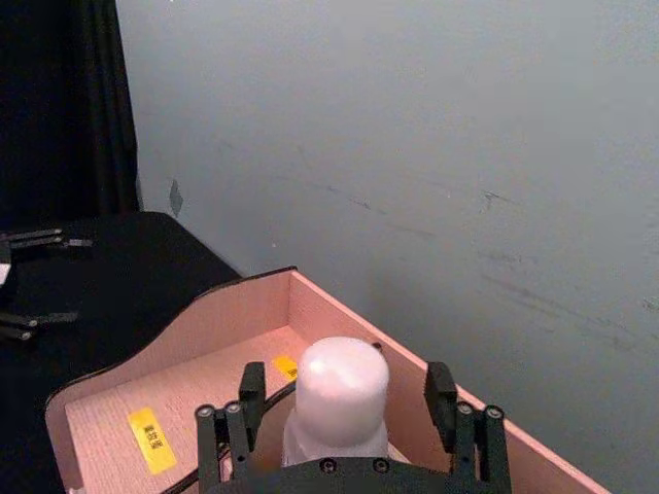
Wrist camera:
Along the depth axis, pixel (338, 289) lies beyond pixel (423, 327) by 9 centimetres.
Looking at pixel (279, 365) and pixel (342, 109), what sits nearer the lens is pixel (279, 365).
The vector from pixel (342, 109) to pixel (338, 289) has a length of 19 centimetres.
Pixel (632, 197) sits 22 centimetres from the camera.
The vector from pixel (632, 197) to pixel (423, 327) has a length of 19 centimetres.
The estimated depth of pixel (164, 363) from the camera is 29 centimetres.
